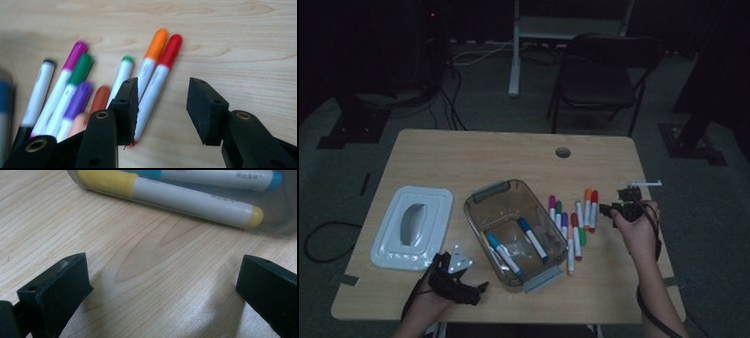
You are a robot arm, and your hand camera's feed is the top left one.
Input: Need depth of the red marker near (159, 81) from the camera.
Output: about 164 mm
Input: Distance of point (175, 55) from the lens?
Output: about 177 mm
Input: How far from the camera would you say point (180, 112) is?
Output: about 162 mm
